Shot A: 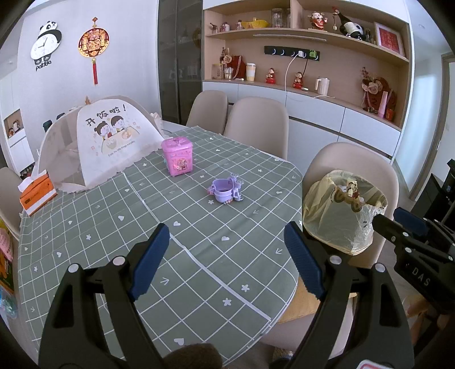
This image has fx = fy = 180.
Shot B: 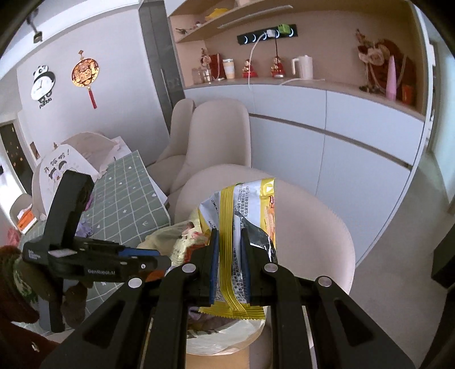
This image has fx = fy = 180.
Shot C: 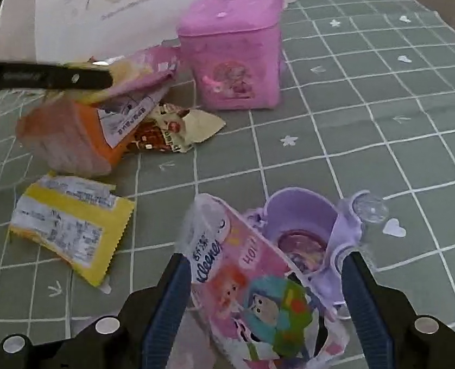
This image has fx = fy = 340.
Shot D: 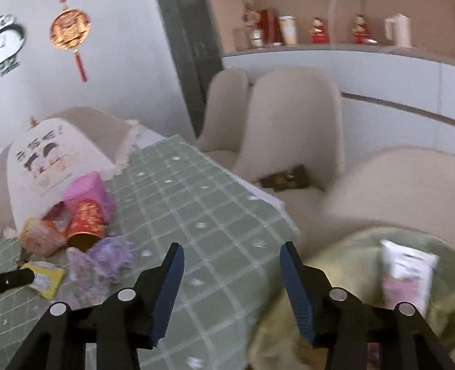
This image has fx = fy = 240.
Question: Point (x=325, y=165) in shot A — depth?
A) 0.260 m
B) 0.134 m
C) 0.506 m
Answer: C)

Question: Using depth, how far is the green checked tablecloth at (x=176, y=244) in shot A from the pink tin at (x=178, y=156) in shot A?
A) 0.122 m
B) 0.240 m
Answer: B)

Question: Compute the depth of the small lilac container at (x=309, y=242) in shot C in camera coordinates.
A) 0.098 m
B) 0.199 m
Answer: B)

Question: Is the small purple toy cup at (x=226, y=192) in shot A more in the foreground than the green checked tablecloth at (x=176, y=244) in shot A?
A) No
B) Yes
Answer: A)

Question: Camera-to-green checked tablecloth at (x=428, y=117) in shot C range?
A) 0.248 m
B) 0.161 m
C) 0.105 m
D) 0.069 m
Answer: A)

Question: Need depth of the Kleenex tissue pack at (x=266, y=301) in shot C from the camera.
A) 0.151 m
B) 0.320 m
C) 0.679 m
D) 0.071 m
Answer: A)

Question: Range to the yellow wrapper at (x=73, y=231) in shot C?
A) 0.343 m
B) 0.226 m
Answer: B)

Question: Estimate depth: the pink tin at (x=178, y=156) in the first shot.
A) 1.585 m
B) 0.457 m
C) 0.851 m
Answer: B)

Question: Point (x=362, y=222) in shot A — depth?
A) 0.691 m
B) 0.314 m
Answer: B)

